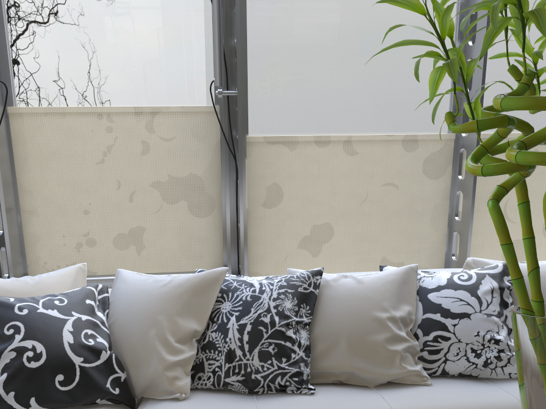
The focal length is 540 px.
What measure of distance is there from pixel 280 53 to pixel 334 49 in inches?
14.2

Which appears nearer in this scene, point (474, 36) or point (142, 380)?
point (142, 380)

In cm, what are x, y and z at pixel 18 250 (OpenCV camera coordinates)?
(-166, 30, 356)

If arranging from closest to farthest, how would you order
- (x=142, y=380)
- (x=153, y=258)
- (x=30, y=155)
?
(x=142, y=380), (x=30, y=155), (x=153, y=258)

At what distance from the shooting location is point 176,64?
348 centimetres

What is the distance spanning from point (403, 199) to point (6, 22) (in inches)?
110

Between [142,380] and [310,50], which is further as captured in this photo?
[310,50]

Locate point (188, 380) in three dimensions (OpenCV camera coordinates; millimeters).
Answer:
(-315, 655, 2010)

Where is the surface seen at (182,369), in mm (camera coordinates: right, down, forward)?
(-339, 619, 2033)

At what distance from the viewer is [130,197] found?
3577 mm

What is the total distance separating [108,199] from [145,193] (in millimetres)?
243

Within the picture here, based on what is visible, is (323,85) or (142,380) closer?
(142,380)

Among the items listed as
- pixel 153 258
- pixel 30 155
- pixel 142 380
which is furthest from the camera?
pixel 153 258

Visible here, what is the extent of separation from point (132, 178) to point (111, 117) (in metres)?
0.40

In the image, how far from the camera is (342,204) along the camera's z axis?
3733mm

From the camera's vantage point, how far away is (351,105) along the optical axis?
3646mm

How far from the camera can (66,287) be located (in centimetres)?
239

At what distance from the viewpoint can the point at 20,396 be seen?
1.78 metres

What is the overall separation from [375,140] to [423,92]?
1.55 ft

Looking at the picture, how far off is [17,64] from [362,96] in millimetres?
2202

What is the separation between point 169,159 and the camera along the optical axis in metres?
3.54

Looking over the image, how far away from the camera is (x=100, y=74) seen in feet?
11.3

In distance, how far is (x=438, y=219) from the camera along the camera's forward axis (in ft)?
12.6
